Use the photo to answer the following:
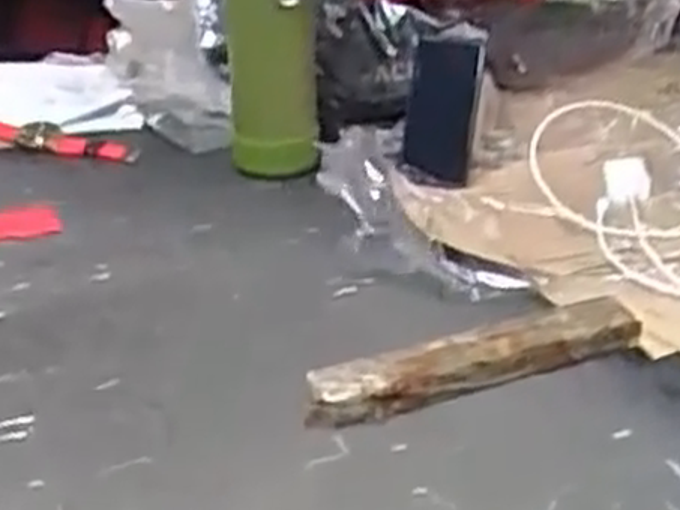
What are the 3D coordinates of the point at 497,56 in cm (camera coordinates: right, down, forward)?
(18.7, -23.5, 139.7)

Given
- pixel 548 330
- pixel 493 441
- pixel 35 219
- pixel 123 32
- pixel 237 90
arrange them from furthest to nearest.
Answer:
pixel 123 32, pixel 237 90, pixel 35 219, pixel 548 330, pixel 493 441

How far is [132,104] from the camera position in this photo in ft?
4.76

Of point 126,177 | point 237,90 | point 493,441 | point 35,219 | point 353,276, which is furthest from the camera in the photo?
point 237,90

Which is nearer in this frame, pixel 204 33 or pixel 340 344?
pixel 340 344

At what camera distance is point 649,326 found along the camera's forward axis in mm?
1012

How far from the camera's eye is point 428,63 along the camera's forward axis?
137.7 cm

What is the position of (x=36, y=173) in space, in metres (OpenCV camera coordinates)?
(-0.321, -0.087, 1.253)

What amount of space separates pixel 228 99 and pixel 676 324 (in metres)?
0.65

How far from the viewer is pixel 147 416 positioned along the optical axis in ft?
2.92

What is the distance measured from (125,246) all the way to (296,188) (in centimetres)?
21.1

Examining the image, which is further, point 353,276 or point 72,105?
point 72,105

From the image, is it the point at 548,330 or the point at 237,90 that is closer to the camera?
the point at 548,330

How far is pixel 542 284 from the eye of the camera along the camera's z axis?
3.401 feet

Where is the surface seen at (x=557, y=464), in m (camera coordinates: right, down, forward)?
(0.148, 0.143, 0.804)

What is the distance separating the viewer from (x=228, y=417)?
882mm

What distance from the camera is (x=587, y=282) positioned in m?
1.09

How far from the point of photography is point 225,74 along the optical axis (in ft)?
4.65

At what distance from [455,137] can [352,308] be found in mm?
377

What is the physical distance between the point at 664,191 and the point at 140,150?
589 millimetres

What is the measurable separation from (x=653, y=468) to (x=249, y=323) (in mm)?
365

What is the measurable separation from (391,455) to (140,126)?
0.72 meters

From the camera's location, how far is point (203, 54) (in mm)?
1420
